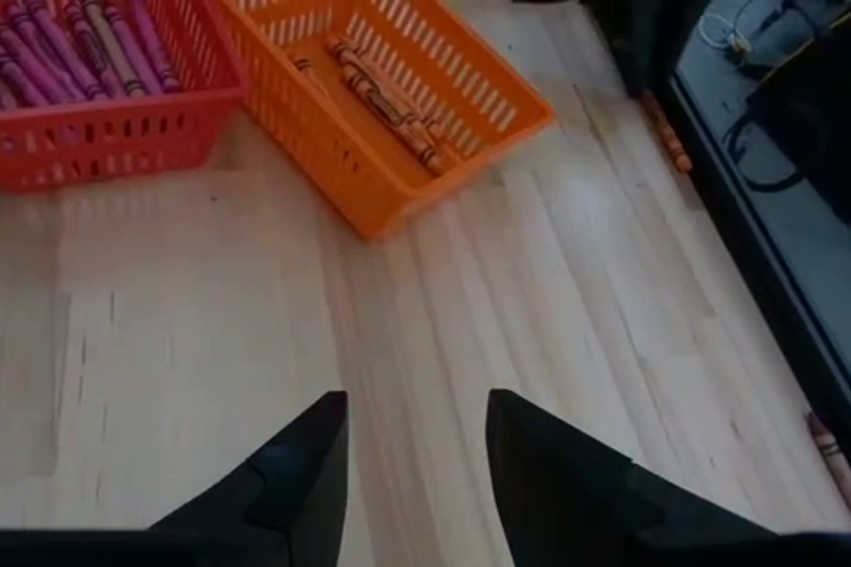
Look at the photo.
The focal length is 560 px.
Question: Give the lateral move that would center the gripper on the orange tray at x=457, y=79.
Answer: Right by 38 millimetres

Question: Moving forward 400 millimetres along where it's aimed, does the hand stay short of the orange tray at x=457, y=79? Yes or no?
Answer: No

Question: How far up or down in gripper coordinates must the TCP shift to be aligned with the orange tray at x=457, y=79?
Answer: Up by 69 millimetres

